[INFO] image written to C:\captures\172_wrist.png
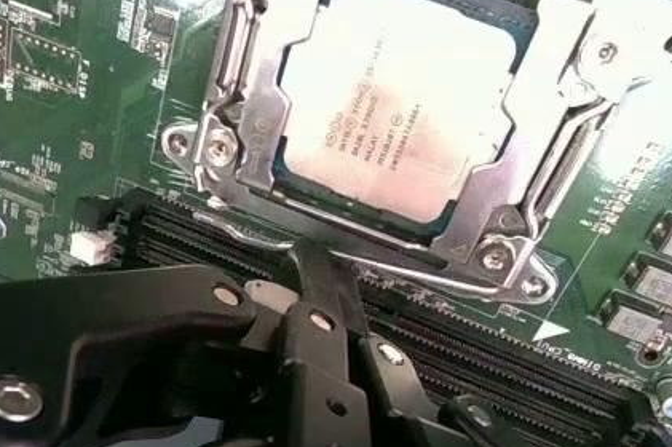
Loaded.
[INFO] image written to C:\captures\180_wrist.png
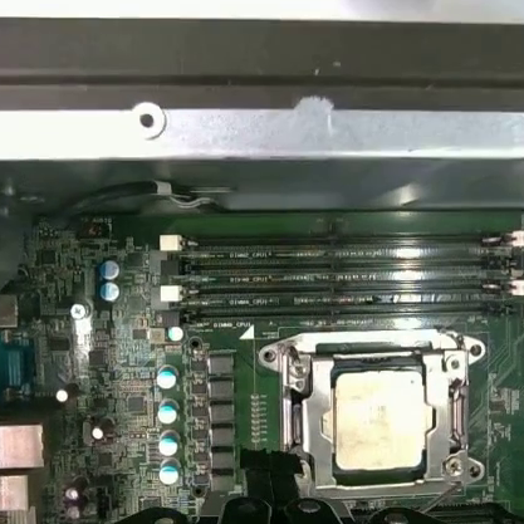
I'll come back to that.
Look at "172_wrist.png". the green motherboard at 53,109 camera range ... 169 millimetres
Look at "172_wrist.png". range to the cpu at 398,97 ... 134 millimetres
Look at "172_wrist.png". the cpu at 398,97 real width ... 49 millimetres
